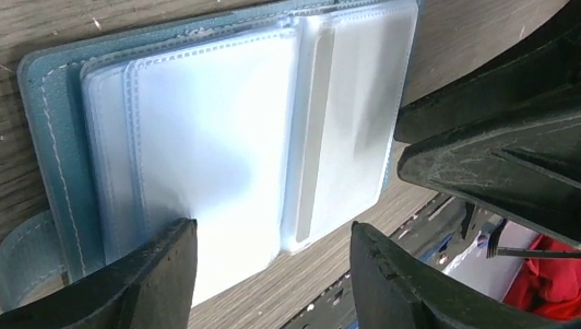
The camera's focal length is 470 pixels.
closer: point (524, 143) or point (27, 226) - point (27, 226)
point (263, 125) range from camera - 15 cm
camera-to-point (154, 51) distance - 11 cm
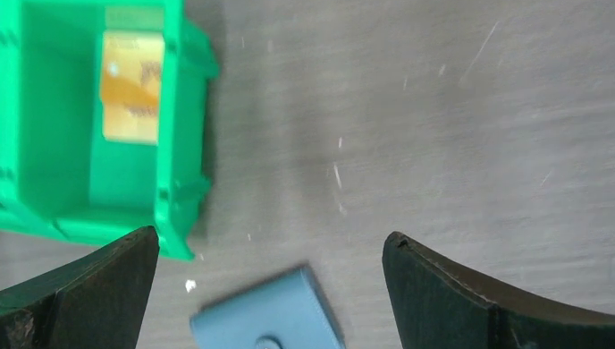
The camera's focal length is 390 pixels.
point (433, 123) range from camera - 29 cm
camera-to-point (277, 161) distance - 30 cm
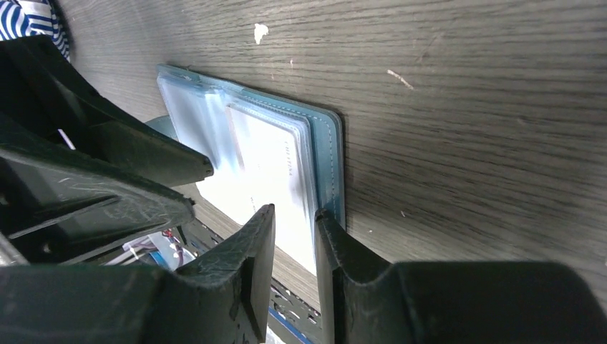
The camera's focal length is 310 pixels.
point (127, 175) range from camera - 15 cm
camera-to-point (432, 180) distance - 10 cm
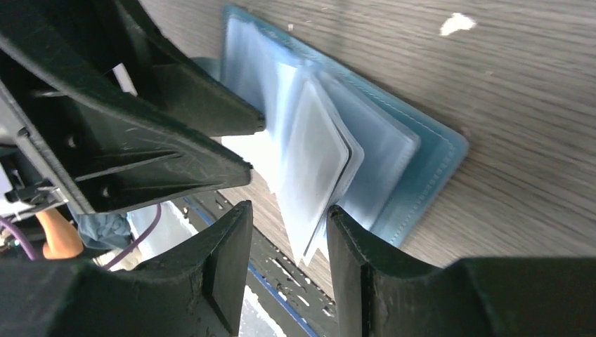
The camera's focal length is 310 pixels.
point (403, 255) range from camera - 8 cm
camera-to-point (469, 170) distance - 12 cm
